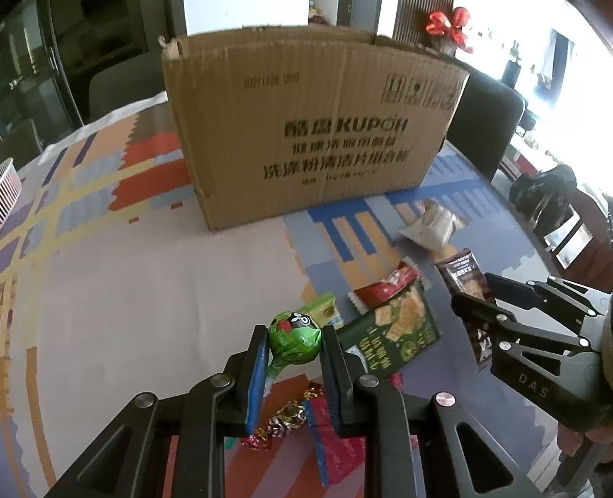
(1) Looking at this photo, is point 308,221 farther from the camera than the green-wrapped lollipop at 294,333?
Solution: yes
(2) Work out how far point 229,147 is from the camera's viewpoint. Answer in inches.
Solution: 6.0
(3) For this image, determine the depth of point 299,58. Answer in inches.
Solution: 4.5
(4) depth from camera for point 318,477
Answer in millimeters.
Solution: 113
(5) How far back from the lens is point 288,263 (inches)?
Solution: 8.0
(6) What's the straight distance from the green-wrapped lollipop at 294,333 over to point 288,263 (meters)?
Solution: 0.103
